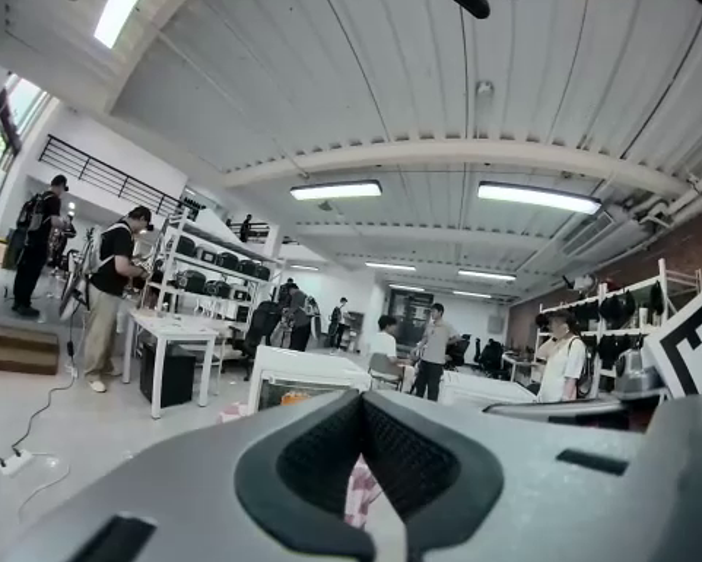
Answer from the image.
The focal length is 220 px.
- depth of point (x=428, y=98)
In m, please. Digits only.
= 1.36
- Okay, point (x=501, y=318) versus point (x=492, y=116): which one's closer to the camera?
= point (x=492, y=116)
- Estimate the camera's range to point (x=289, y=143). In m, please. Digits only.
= 2.20
